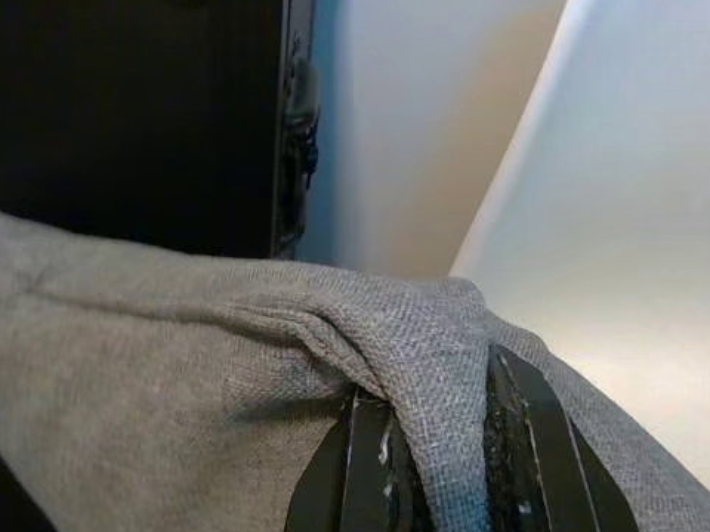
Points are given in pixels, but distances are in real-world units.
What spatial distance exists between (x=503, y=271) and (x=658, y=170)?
6.15 inches

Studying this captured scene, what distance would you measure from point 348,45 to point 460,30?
10.8cm

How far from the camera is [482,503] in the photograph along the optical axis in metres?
0.078

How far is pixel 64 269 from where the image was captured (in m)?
0.192

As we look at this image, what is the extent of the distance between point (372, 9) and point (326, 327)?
547 millimetres

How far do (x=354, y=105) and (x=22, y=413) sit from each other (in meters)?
0.508

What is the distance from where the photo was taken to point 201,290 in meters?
0.137

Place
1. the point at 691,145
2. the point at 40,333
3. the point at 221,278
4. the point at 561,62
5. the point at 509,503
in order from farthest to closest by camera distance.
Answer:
the point at 691,145 → the point at 561,62 → the point at 40,333 → the point at 221,278 → the point at 509,503

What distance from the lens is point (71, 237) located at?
214mm

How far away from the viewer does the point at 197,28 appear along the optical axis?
0.239 meters

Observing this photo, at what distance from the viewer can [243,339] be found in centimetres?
12.0

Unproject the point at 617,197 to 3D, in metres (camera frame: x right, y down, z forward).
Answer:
(0.219, -0.057, 0.510)

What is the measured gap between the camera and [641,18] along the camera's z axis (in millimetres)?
443

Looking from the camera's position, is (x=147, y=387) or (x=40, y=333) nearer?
(x=147, y=387)

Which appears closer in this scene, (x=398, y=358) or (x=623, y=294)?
(x=398, y=358)

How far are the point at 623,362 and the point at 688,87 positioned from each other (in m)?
0.250

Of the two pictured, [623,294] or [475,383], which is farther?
[623,294]

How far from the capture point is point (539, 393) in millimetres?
87

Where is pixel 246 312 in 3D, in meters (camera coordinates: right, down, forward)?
(-0.021, 0.009, 0.117)

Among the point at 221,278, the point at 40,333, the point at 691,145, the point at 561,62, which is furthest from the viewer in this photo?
the point at 691,145

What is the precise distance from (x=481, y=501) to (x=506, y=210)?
0.404 m

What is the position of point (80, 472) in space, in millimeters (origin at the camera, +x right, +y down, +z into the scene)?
(-69, 52, 153)

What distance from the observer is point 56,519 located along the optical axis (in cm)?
15.9
